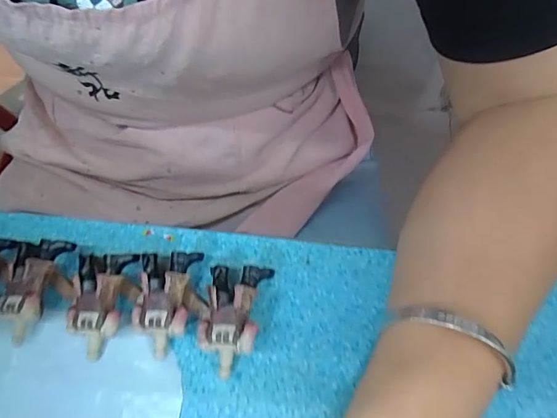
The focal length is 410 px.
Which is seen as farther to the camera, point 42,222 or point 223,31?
point 42,222

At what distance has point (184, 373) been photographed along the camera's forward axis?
233mm

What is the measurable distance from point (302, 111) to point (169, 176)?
13.8 cm

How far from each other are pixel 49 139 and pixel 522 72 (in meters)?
0.411

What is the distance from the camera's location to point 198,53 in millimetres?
236

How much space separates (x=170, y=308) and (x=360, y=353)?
110 mm

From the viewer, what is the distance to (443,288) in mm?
196

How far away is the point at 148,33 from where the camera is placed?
22.3 centimetres

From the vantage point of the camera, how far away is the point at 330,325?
241mm

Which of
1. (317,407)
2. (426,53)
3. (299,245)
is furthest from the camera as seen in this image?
(426,53)

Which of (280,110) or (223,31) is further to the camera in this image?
(280,110)

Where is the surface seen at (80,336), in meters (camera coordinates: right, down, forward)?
(-0.115, 0.074, 0.239)

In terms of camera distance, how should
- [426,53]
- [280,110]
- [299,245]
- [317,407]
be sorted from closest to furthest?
[317,407] → [299,245] → [280,110] → [426,53]

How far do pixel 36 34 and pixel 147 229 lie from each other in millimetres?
128

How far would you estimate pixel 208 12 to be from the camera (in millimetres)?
217

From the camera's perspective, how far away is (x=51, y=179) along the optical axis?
0.427 meters

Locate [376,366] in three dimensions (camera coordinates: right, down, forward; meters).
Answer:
(0.047, 0.076, 0.198)

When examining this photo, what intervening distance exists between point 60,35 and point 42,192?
24.5 centimetres

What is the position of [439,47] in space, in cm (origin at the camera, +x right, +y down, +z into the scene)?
(9.7, -9.7, 24.6)

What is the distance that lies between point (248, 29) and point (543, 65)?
16.0 centimetres

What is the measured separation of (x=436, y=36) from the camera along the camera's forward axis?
0.247m

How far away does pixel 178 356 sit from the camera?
0.237 m

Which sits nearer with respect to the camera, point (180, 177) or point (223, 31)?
point (223, 31)
